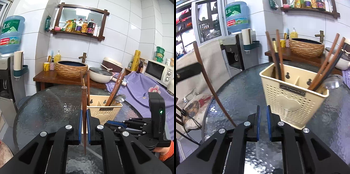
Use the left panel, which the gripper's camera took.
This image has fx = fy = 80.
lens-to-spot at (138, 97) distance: 76.7 cm
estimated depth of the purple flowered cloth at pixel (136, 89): 85.7 cm
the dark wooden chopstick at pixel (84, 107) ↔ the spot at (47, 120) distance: 30.6 cm
